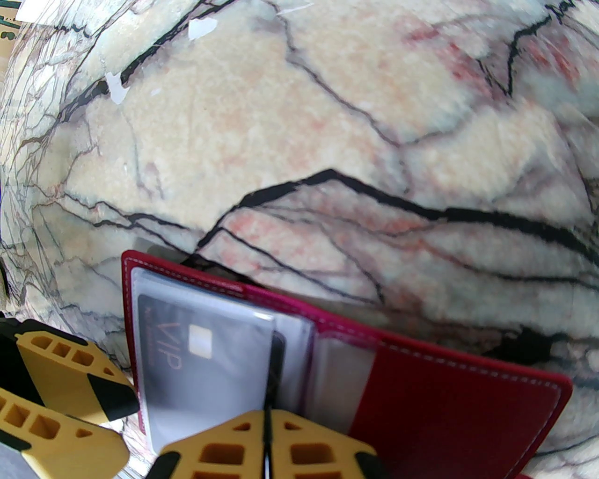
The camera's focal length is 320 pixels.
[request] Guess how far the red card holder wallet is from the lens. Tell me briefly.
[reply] The depth is 0.064 m.
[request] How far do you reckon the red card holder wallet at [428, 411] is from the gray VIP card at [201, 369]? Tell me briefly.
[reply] roughly 0.072 m
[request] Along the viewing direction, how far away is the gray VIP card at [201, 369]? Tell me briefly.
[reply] Around 0.097 m.
